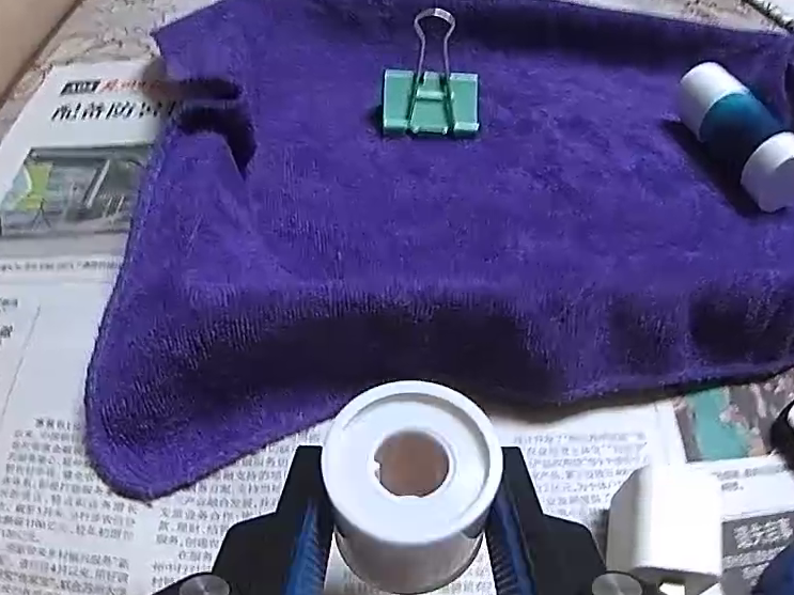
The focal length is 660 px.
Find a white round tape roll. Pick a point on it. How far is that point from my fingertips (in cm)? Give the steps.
Where the fingertips would meet: pixel (405, 473), depth ≈ 13.1 cm
White round tape roll: pixel (411, 499), depth ≈ 9.8 cm
Forward = object depth - fingertip depth = 9.8 - 13.1 = -3.3 cm
Right of the fingertips ≈ 0.1 cm
Down from the fingertips ≈ -0.4 cm
Straight-line distance = √(forward² + right² + down²) = √((-3.3)² + 0.1² + (-0.4)²) = 3.3 cm
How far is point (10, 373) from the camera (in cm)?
18.2
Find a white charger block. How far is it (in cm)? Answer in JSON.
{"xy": [668, 523], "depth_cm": 14.5}
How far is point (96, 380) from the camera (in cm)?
16.5
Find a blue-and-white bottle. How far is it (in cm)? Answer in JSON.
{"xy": [743, 134], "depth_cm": 26.5}
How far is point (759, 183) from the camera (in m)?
0.259
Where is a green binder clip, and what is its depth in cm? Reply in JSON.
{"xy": [431, 99], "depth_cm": 27.3}
